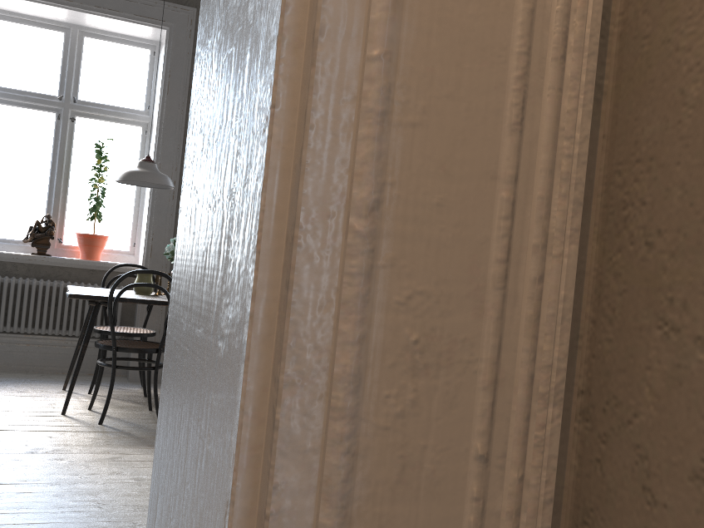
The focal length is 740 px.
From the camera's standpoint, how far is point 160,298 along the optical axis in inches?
185

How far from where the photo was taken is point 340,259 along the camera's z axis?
440mm

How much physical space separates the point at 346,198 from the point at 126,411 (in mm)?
4561

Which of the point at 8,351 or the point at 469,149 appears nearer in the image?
the point at 469,149

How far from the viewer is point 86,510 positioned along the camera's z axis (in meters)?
2.84

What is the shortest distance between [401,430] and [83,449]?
3601mm

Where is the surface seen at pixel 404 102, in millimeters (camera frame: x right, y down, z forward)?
(32, -98, 447)

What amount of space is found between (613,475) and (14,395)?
16.3 feet

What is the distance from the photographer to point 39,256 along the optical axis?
18.6ft

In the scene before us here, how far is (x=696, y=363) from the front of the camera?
0.44 metres

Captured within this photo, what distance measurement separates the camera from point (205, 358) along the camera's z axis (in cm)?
56

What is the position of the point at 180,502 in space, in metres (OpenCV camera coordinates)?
(-0.14, 0.20, 0.60)

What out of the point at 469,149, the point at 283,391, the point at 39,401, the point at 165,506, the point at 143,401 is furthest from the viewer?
the point at 143,401

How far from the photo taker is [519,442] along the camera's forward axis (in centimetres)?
48

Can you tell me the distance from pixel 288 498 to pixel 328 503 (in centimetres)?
2

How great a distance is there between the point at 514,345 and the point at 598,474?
4.7 inches

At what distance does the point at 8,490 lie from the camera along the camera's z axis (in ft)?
9.77

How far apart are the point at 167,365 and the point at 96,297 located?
12.7ft

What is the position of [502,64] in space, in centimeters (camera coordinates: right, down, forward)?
(10, -13, 47)

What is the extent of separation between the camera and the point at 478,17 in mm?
464

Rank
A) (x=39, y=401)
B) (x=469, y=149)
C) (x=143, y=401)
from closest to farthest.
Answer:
1. (x=469, y=149)
2. (x=39, y=401)
3. (x=143, y=401)

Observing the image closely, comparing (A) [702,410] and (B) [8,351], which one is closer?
(A) [702,410]

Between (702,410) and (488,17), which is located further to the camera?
(488,17)
